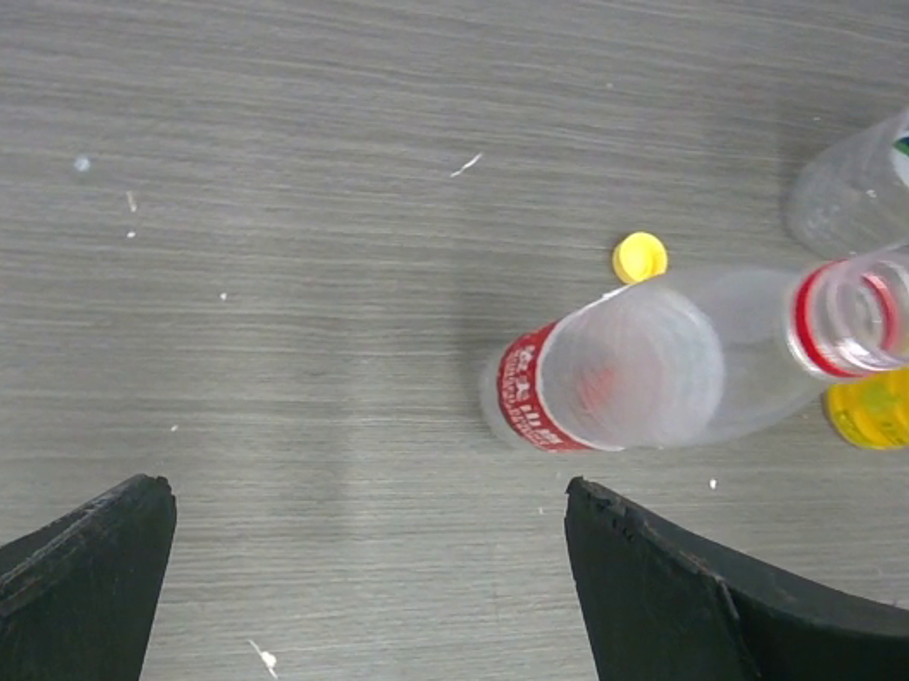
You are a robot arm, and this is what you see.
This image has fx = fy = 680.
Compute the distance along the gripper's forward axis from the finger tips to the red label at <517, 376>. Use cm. 13.0cm
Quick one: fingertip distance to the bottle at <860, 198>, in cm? 39.1cm
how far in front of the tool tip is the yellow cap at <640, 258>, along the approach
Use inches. 9.6in
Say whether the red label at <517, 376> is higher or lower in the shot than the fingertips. Higher
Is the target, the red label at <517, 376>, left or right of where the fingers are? Right
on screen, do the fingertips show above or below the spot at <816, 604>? Above
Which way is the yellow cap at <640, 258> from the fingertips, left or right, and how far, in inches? 6.2in right
